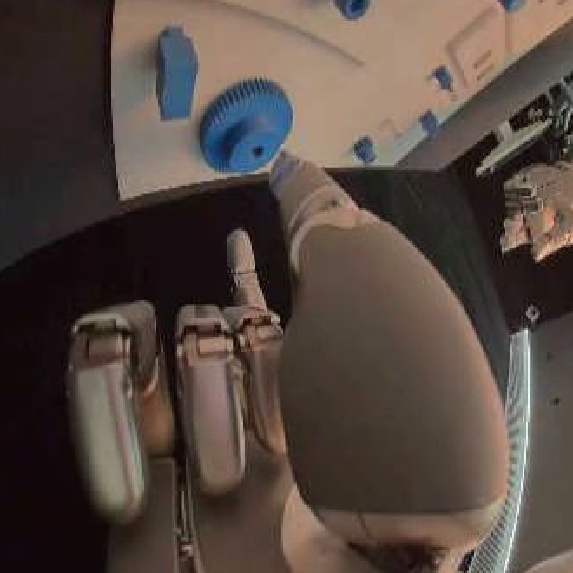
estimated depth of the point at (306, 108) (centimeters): 15.7
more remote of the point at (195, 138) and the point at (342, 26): point at (195, 138)
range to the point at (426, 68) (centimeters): 15.2
